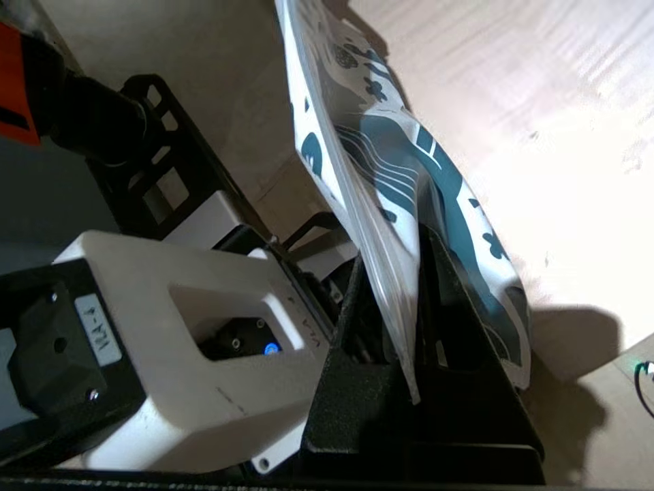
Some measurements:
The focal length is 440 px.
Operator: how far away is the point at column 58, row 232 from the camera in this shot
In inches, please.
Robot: 41.7
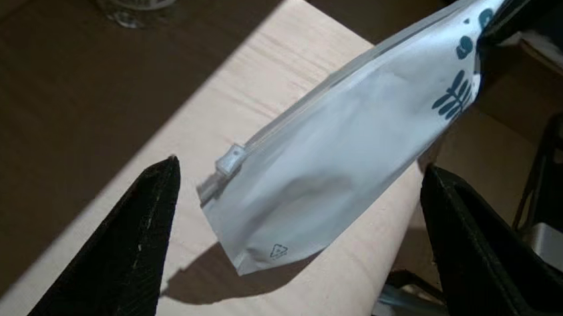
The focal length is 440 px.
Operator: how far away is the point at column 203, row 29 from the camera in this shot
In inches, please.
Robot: 14.6
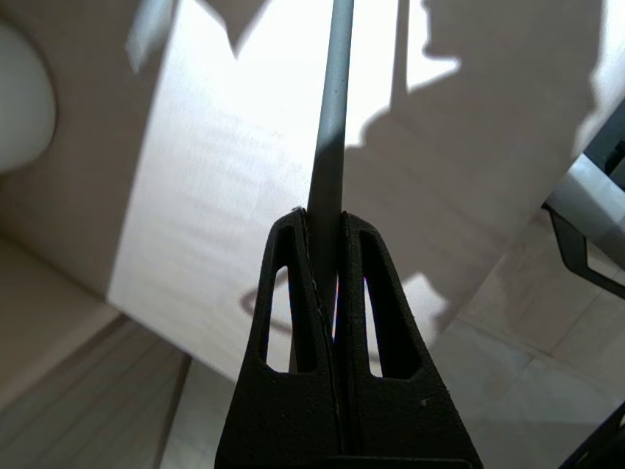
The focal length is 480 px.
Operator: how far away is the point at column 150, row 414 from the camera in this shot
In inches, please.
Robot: 53.3
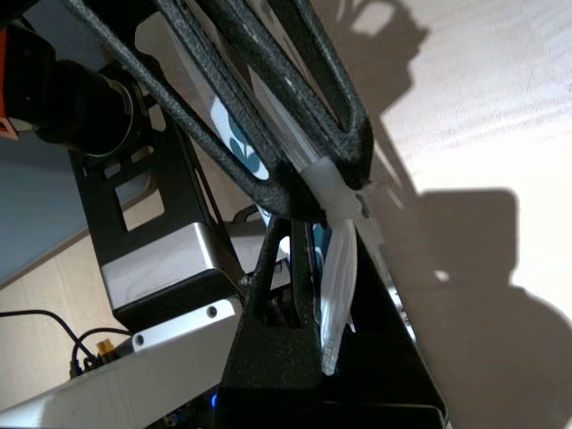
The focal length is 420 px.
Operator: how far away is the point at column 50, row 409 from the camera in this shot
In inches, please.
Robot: 8.0
